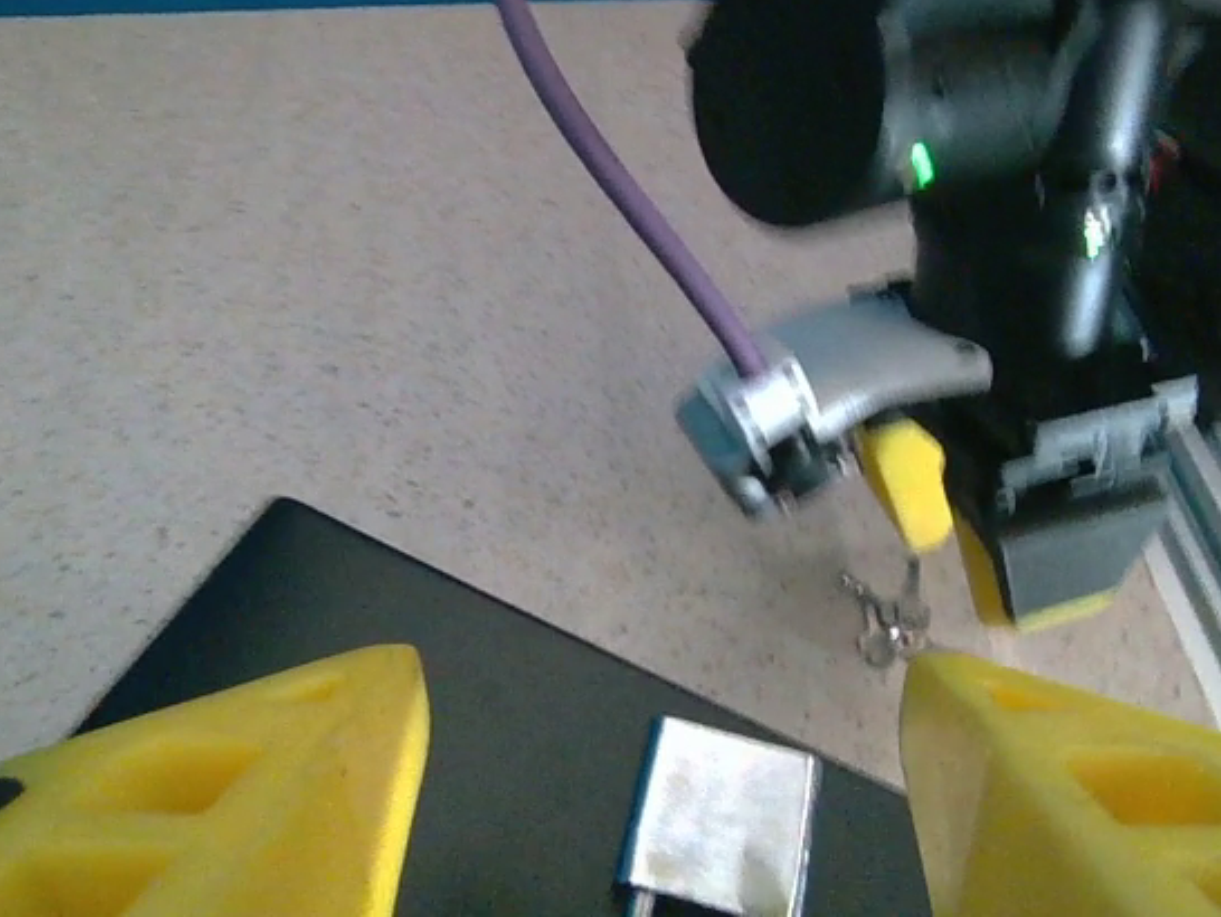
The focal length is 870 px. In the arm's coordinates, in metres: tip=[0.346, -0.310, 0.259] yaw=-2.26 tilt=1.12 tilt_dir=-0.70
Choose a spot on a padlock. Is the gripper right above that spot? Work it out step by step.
Padlock: pixel (716, 826)
Going straight down, the gripper lands at: (652, 810)
Error right in the picture ≈ 0.010 m
Error up in the picture ≈ -0.002 m
Picture right, in the arm's axes = (cos(yaw), sin(yaw)) = (cos(-2.26), sin(-2.26)) = (-0.636, -0.772)
Picture up, in the arm's axes = (-sin(yaw), cos(yaw)) = (0.772, -0.636)
Move = error right × picture right + error up × picture up = 0.010 × (-0.636, -0.772) + (-0.002) × (0.772, -0.636) = (-0.008, -0.006) m
New position = tip + move = (0.346, -0.310) + (-0.008, -0.006) = (0.338, -0.316) m
Length of the move = √((-0.008)² + (-0.006)²) = 0.010 m
Lined up (within 0.02 m)? 0.010 < 0.02, so yes
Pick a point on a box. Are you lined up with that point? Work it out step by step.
Box: pixel (336, 591)
Going straight down, the gripper lands at: (652, 810)
Error right in the picture ≈ -0.063 m
Error up in the picture ≈ 0.042 m
Picture right, in the arm's axes = (cos(yaw), sin(yaw)) = (cos(-2.26), sin(-2.26)) = (-0.636, -0.772)
Picture up, in the arm's axes = (-sin(yaw), cos(yaw)) = (0.772, -0.636)
Move = error right × picture right + error up × picture up = -0.063 × (-0.636, -0.772) + 0.042 × (0.772, -0.636) = (0.072, 0.022) m
New position = tip + move = (0.346, -0.310) + (0.072, 0.022) = (0.418, -0.288) m
Length of the move = √(0.072² + 0.022²) = 0.075 m
Lined up (within 0.02 m)? 0.075 ≥ 0.02, so no
